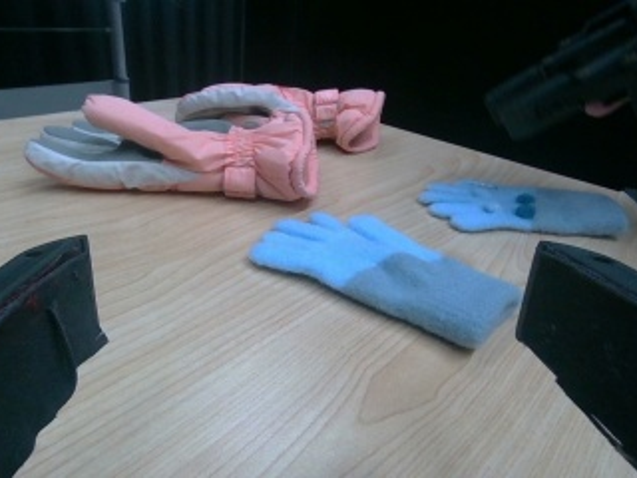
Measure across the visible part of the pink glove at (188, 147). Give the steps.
Physical size ≈ 19.8 cm
Endpoints: (26, 147), (315, 147)
Size in the image = 315 − 26 = 289 px
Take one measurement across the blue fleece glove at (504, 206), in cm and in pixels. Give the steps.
Physical size ≈ 14.1 cm
Endpoints: (424, 204), (621, 210)
Size in the image = √((621 − 424)² + (210 − 204)²) = 197 px
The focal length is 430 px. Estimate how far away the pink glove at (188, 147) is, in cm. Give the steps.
Distance = focal length × physical size / size in the image = 430 × 19.8 / 289 = 29.5 cm
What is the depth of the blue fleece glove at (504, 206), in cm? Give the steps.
Distance = focal length × physical size / size in the image = 430 × 14.1 / 197 = 30.8 cm
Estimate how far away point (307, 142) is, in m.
0.304
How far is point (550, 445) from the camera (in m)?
0.152
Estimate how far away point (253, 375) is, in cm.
17.2
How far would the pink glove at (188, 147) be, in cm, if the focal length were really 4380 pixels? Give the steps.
Distance = focal length × physical size / size in the image = 4380 × 19.8 / 289 = 300.1 cm
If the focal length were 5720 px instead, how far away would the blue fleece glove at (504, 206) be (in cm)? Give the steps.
Distance = focal length × physical size / size in the image = 5720 × 14.1 / 197 = 409.4 cm
